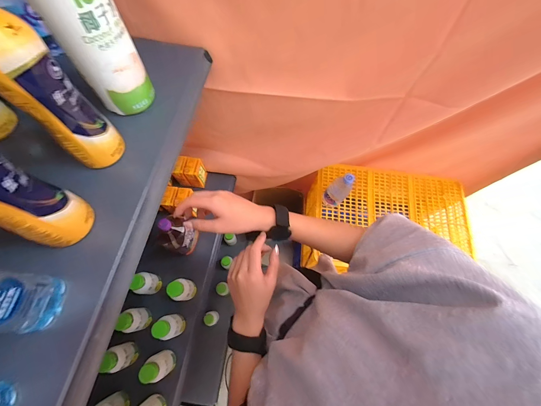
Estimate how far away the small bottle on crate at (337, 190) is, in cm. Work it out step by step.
Opposite edges: (353, 175), (324, 204)
True span ≈ 14.3 cm
Apparent span = √((353 - 324)² + (204 - 175)²) = 41 px
Focal length ≈ 240 px
Depth = focal length · true span / apparent span = 240 · 14.3 / 41 = 83.7 cm
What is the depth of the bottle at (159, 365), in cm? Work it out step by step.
Opposite edges: (139, 381), (174, 353)
True span ≈ 11.7 cm
Apparent span = √((174 - 139)² + (381 - 353)²) = 45 px
Depth = focal length · true span / apparent span = 240 · 11.7 / 45 = 62.4 cm
